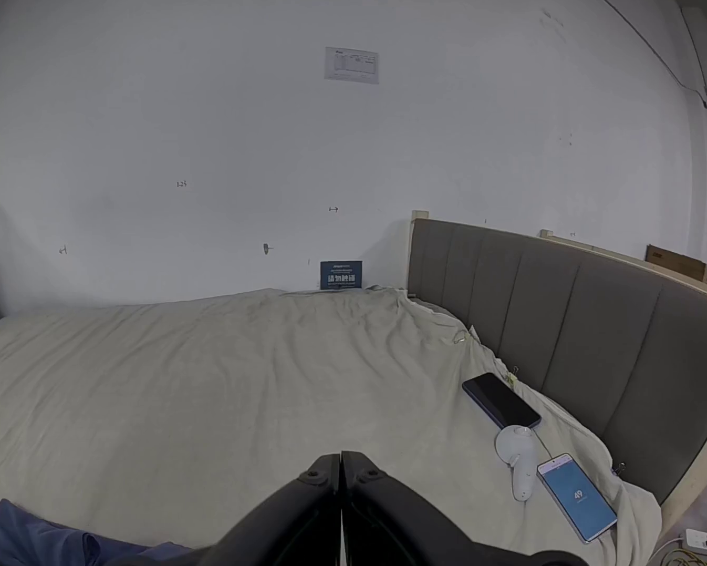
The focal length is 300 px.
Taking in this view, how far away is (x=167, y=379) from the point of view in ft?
1.725

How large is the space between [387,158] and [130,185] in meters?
1.070

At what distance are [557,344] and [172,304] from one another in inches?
47.75

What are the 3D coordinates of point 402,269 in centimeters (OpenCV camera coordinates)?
(21.7, -6.1, 133.1)

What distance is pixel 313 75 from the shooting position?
1041mm

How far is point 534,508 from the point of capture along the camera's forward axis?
271 millimetres

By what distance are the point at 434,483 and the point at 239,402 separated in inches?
14.17

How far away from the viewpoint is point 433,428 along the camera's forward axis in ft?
1.438

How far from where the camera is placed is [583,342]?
40.3cm

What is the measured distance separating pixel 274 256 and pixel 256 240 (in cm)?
10.0

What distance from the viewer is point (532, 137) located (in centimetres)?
131.1

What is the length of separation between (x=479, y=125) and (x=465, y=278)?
3.009 ft

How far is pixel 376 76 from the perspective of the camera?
1.093 metres

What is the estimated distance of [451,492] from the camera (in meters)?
0.318

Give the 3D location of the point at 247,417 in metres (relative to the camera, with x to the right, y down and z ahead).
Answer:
(-0.181, 0.223, 0.448)

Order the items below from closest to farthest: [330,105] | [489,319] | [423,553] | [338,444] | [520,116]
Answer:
[423,553] → [338,444] → [489,319] → [330,105] → [520,116]

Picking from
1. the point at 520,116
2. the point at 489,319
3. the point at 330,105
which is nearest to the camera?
the point at 489,319

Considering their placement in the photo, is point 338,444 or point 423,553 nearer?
point 423,553

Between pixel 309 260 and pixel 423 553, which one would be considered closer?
pixel 423 553

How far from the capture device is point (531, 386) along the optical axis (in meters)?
0.514

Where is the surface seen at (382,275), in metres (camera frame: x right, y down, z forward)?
(0.126, -0.033, 1.314)

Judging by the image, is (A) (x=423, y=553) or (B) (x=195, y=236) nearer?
(A) (x=423, y=553)

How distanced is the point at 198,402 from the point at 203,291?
0.778 m
